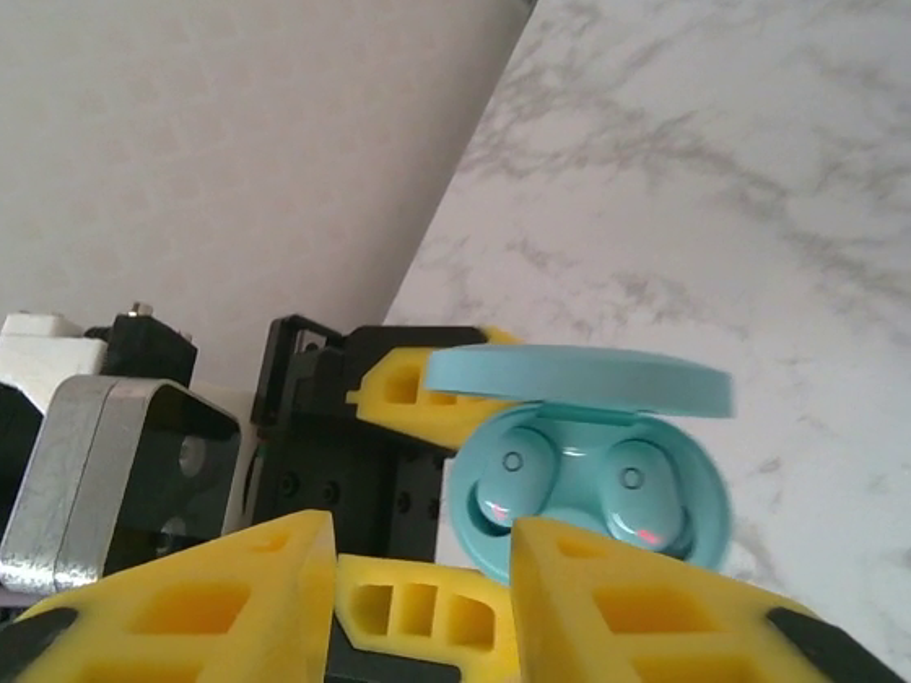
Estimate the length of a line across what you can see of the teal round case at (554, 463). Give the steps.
Actual size ≈ 5.4 cm
Edges: (454, 463), (711, 463)
Apparent size = 711 − 454 = 257 px
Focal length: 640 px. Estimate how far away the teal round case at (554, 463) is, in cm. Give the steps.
Distance = focal length × actual size ÷ apparent size = 640 × 5.4 ÷ 257 = 13.4 cm
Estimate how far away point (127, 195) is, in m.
0.634
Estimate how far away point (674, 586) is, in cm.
6.9
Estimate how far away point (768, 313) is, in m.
0.446
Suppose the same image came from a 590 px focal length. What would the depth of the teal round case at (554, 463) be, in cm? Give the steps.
Distance = focal length × actual size ÷ apparent size = 590 × 5.4 ÷ 257 = 12.4 cm
